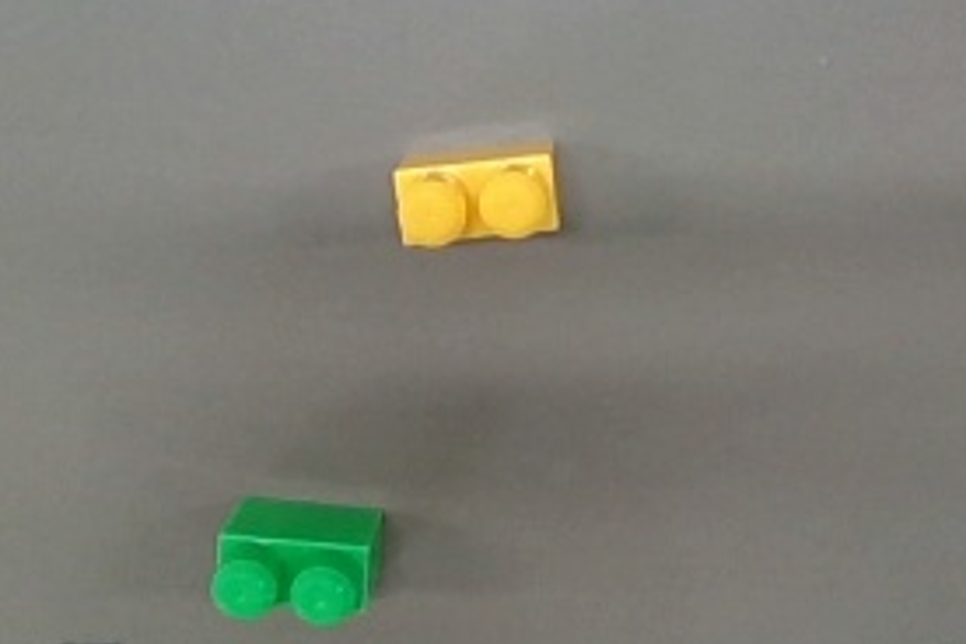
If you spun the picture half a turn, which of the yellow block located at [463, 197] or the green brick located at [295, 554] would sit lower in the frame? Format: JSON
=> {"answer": "the yellow block"}
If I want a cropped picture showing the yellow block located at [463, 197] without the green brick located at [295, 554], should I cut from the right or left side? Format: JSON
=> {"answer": "left"}
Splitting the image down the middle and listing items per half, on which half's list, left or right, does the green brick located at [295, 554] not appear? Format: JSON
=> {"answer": "right"}
